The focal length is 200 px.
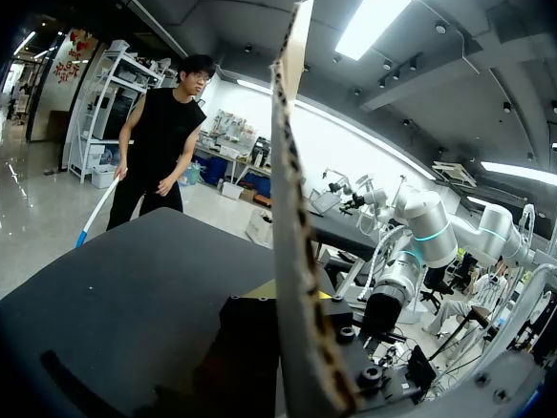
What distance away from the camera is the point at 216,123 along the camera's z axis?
14.722 ft

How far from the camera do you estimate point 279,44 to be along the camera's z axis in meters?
3.033

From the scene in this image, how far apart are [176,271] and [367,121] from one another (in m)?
4.902

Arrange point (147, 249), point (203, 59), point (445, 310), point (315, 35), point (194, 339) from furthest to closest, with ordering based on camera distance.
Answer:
point (315, 35) → point (445, 310) → point (203, 59) → point (147, 249) → point (194, 339)

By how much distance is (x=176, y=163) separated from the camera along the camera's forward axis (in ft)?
3.744

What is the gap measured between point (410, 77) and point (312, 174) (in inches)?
125.10

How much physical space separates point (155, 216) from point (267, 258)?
0.413m

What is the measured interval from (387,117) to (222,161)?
408.1cm

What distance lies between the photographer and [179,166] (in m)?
1.103

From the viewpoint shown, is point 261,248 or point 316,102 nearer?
point 261,248

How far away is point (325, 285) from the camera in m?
0.617

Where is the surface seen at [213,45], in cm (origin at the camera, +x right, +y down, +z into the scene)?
(-158.0, -381.3, 337.8)

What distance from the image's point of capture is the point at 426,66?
154.2cm

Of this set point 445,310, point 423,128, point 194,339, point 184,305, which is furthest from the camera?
point 423,128

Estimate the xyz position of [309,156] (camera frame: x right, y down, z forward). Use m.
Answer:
(0.730, -1.254, 4.701)

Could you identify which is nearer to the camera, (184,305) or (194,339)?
(194,339)

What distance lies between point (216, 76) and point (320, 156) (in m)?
3.288

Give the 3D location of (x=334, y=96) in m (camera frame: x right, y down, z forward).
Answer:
(1.273, -2.582, 3.991)

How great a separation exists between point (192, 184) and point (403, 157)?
528.3cm

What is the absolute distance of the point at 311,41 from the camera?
101.52 inches

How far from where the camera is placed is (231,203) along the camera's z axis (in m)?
3.728

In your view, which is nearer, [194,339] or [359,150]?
[194,339]

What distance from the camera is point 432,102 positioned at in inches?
99.99
